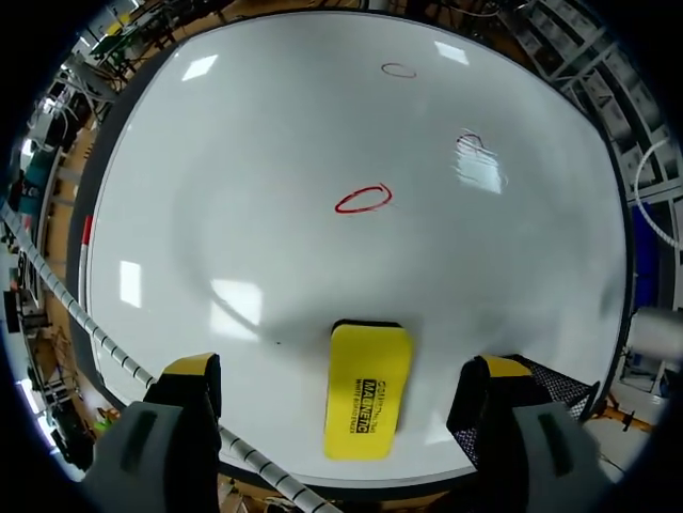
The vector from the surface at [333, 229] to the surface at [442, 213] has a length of eight centimetres.
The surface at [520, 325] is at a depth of fifteen centimetres.
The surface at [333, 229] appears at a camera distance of fifteen centimetres.
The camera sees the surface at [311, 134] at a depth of sixteen centimetres.
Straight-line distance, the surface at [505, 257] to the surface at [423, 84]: eighteen centimetres.
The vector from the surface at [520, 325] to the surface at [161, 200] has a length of thirty-five centimetres.
